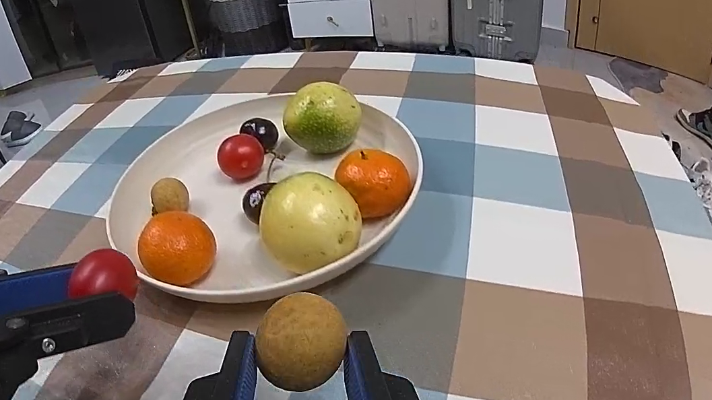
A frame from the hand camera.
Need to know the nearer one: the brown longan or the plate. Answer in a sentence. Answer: The brown longan is nearer the lens.
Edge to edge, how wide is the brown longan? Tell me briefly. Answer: About 2.6 cm.
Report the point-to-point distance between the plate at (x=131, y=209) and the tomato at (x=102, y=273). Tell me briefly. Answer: Estimated: 13.6 cm.
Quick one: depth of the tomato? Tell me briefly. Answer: About 14.3 cm from the camera.
